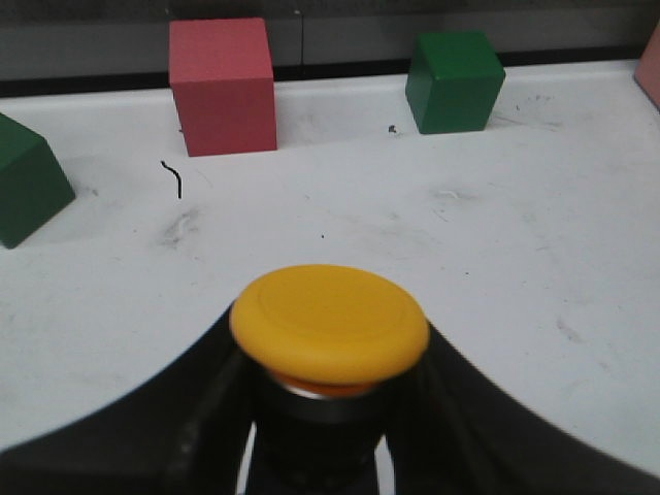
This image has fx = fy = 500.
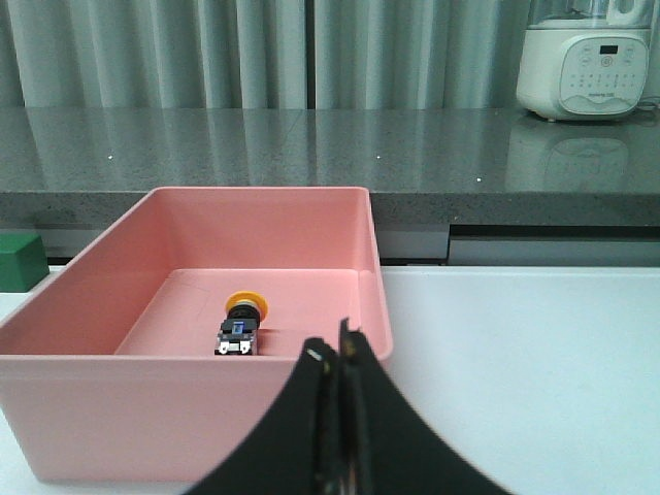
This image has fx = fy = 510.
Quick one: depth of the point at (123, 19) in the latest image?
around 1128 mm
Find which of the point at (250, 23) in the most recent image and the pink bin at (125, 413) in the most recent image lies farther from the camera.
the point at (250, 23) in the most recent image
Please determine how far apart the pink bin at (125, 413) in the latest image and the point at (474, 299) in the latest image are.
around 363 mm
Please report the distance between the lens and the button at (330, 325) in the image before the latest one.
around 97 mm
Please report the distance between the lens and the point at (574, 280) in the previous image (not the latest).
around 296 mm
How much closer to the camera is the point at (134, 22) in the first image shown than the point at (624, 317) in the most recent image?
166 mm
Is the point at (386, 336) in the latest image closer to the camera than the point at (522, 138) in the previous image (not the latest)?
yes
